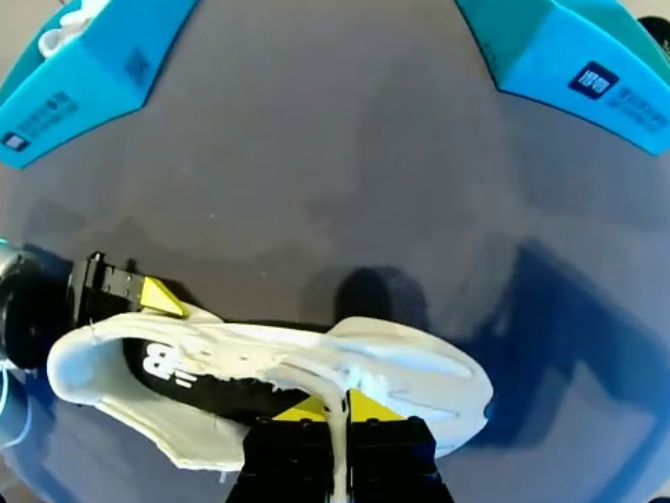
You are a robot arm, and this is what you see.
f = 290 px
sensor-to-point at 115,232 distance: 9.3 inches
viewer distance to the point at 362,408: 3.7 inches
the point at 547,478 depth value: 6.8 inches
